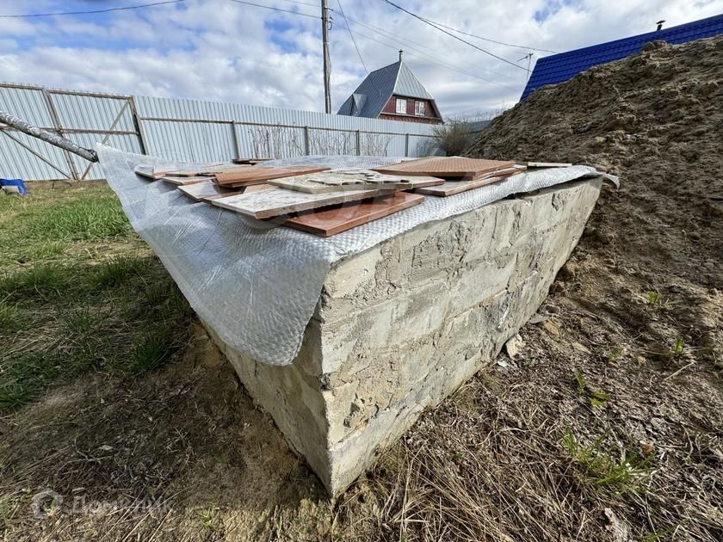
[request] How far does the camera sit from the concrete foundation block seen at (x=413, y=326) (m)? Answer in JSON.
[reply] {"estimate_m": 1.74}
